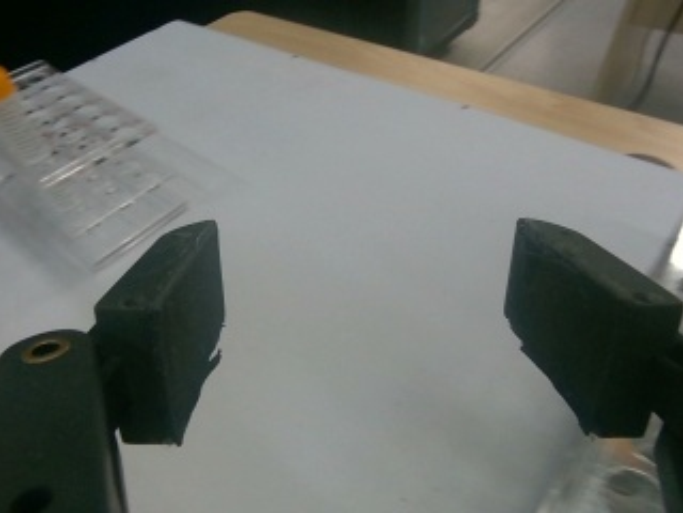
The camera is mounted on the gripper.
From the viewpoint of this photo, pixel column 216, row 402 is 242 mm away.
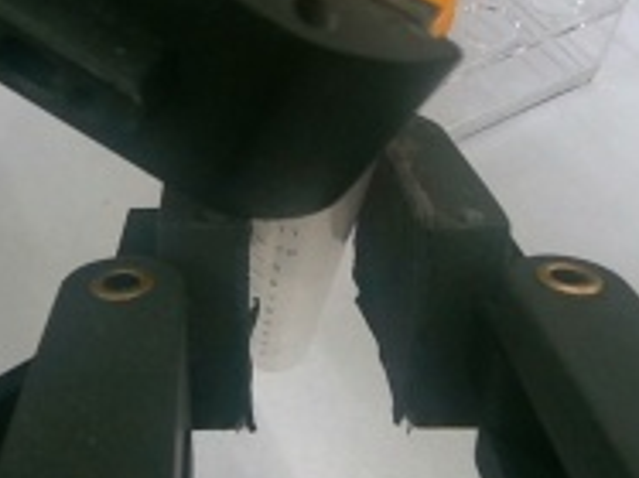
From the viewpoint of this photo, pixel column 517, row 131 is 247 mm away.
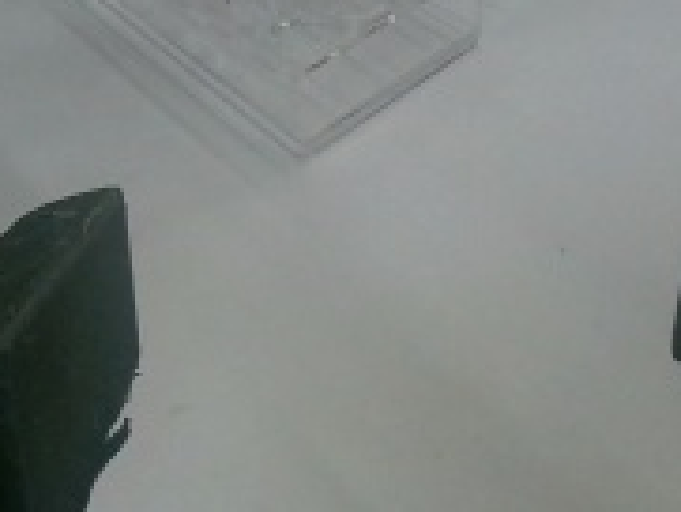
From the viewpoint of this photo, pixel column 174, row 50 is 303 mm away.
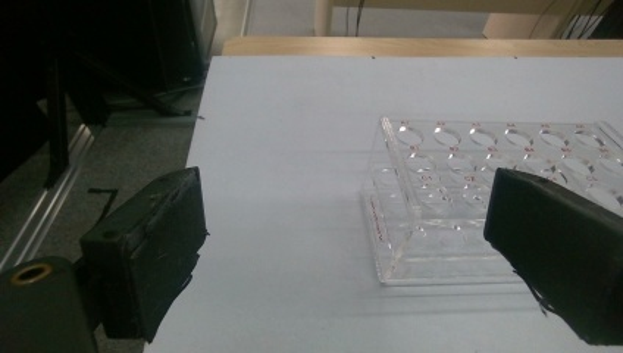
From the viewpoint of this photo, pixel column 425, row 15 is 2253 mm away.
